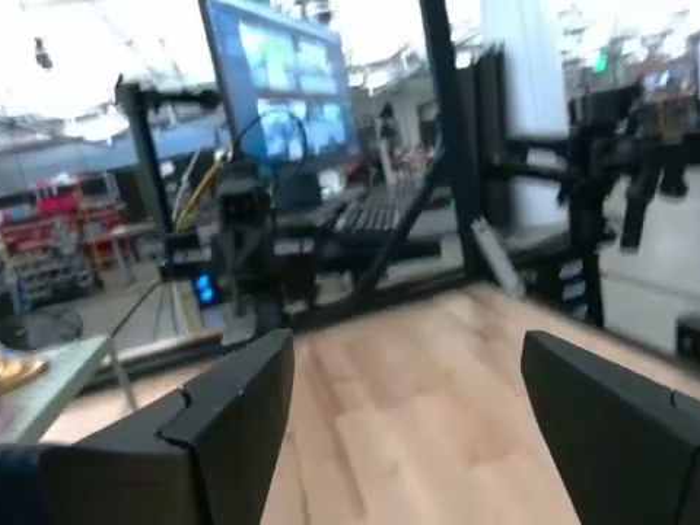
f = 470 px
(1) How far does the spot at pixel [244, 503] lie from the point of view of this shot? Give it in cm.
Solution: 7.7
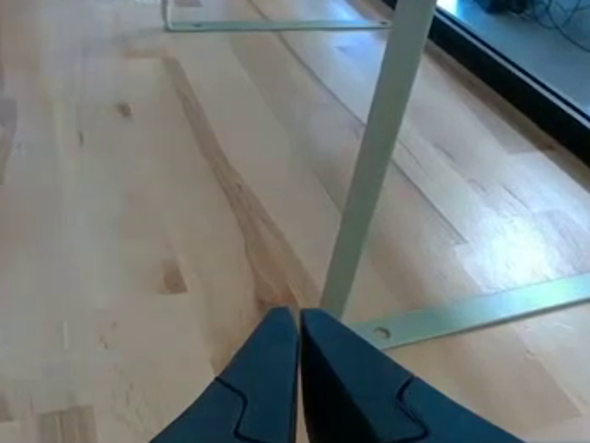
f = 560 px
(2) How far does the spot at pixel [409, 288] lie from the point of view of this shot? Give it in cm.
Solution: 25.7
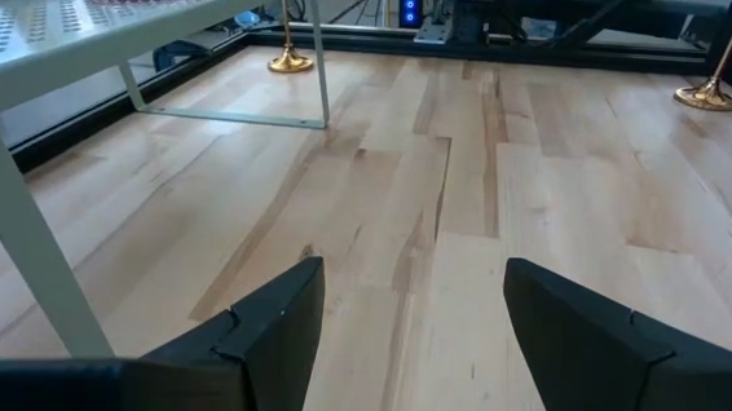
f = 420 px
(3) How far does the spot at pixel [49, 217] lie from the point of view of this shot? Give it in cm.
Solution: 32.3
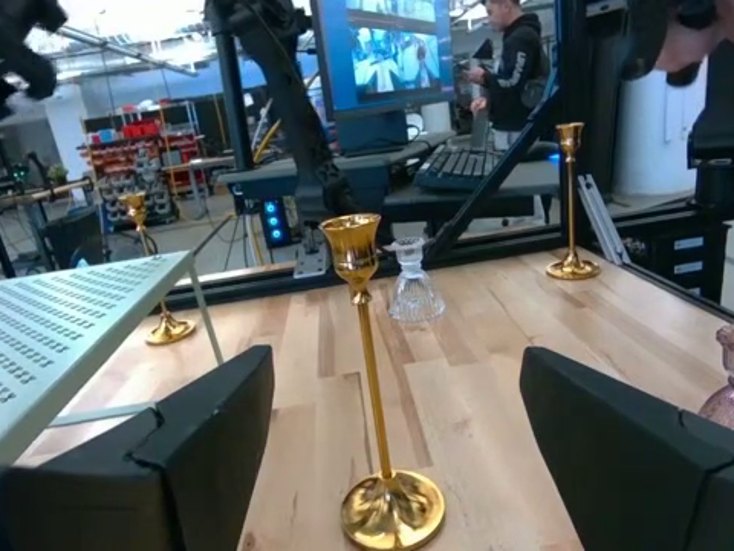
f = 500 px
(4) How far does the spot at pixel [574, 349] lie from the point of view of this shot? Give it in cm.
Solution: 44.0
